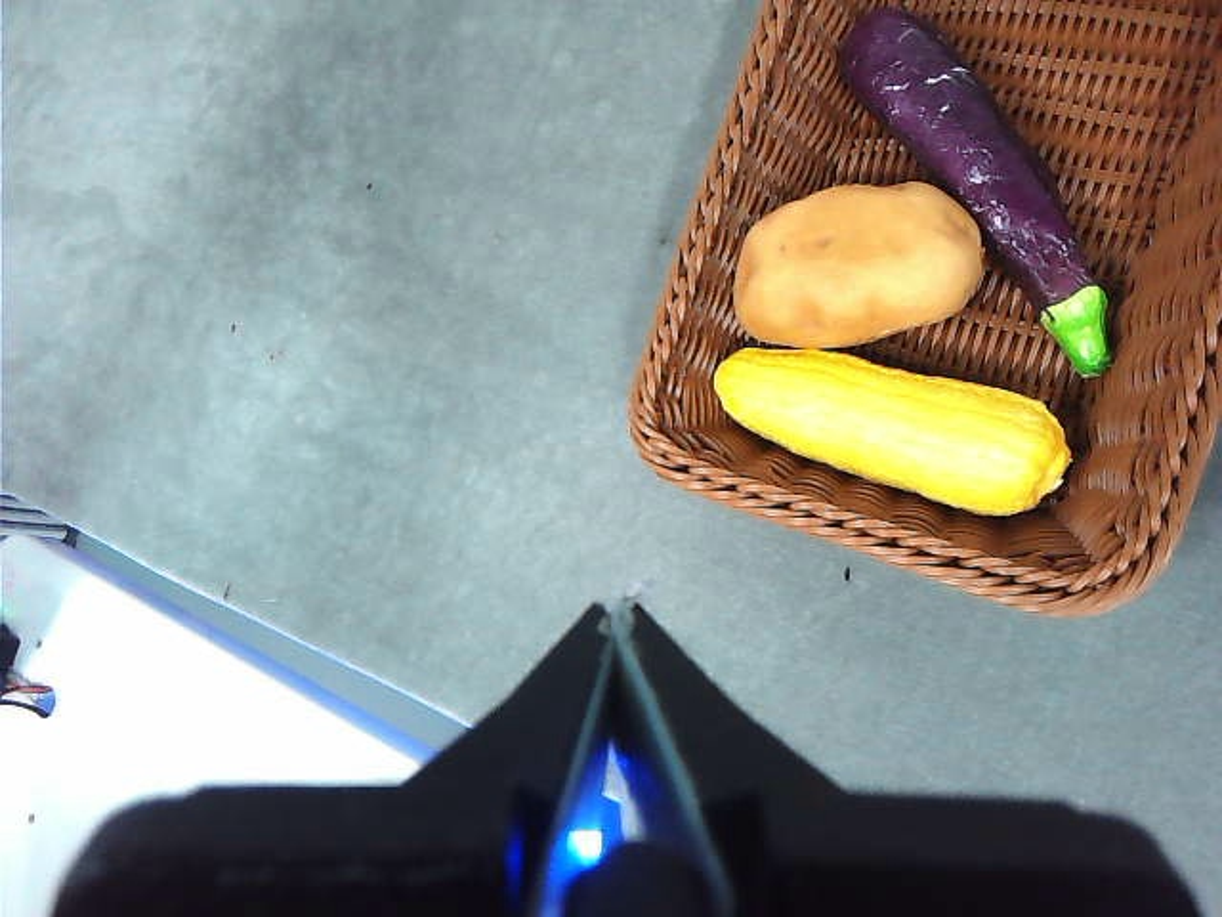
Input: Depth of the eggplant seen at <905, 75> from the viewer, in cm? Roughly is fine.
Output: 33 centimeters.
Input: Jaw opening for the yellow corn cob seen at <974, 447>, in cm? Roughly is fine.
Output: 4 centimeters.
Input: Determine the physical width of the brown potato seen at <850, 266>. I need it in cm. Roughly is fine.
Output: 6 centimeters.
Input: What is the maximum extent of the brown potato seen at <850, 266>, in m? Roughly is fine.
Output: 0.09 meters.
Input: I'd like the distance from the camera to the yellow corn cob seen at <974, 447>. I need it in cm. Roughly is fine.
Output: 30 centimeters.
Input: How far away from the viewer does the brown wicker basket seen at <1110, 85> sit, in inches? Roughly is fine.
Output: 14 inches.
